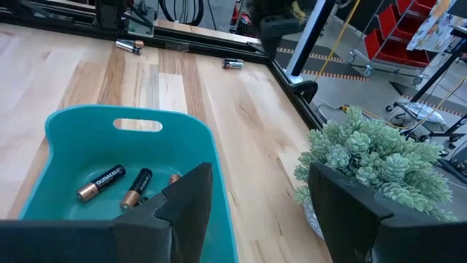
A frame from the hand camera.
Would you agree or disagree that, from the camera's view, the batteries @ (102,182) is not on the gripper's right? agree
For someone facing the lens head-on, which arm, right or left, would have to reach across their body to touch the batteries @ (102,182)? left
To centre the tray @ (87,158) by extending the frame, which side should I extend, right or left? left
